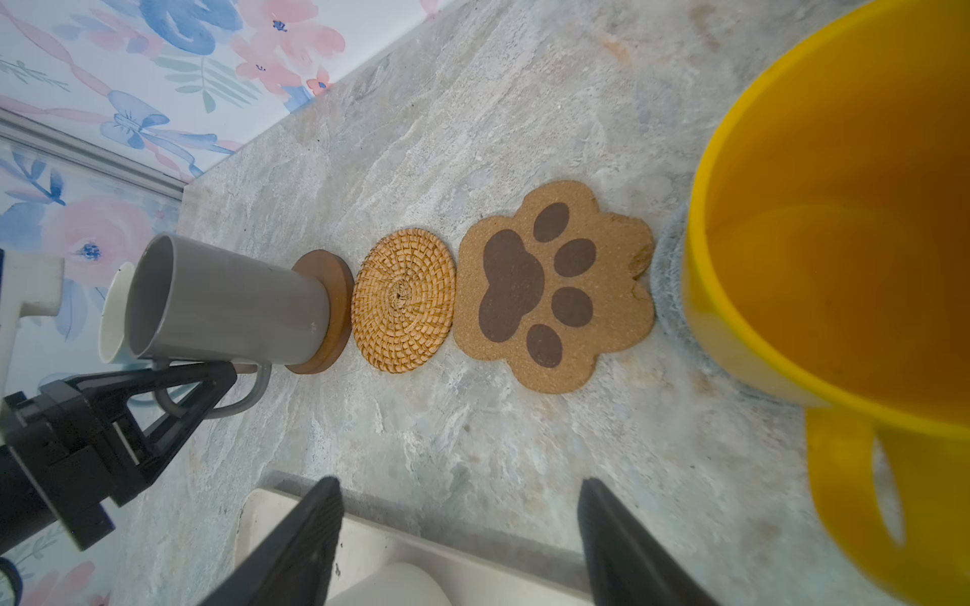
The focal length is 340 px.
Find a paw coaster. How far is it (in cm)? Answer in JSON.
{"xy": [553, 304], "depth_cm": 19.6}
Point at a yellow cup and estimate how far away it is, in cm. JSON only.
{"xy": [826, 259], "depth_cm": 13.4}
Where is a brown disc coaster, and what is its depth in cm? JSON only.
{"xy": [402, 310], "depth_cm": 26.2}
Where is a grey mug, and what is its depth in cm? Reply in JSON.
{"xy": [213, 304], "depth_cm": 22.2}
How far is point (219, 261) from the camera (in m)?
0.229
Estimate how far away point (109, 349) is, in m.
0.302
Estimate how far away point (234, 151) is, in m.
0.546
